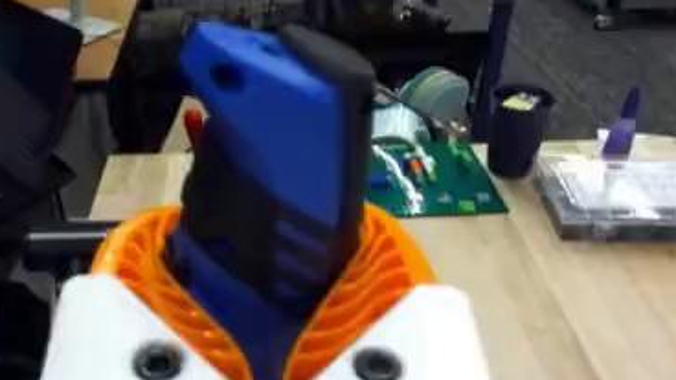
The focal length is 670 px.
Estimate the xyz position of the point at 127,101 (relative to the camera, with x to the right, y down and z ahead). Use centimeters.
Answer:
(-62.7, -26.4, 194.1)

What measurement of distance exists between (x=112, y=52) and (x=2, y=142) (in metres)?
0.693

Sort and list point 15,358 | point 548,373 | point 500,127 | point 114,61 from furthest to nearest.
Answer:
point 114,61 > point 500,127 > point 548,373 > point 15,358

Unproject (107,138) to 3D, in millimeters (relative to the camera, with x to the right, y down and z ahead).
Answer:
(-690, -155, 1943)

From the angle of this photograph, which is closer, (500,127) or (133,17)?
(500,127)

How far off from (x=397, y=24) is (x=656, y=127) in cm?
121.2

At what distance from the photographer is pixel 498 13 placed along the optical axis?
2396 millimetres

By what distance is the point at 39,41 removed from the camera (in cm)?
79.8

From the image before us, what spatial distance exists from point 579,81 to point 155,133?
2042mm

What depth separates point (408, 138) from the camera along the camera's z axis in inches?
40.02

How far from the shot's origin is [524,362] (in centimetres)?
65.1

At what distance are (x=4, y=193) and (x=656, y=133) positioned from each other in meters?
2.763

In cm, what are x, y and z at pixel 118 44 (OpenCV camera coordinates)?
(-50.8, -33.7, 150.4)

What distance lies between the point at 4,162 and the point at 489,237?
2.009 ft

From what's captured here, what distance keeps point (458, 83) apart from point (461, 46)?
4.072ft

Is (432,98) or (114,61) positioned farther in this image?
(114,61)

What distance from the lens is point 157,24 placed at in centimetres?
280.8

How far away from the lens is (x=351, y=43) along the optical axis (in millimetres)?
2459

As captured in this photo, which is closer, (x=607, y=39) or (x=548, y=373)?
(x=548, y=373)

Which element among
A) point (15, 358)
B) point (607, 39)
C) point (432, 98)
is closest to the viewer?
point (15, 358)

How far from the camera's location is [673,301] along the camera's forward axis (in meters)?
0.735

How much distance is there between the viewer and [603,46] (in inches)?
147.24

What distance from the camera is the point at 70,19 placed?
5.173 ft
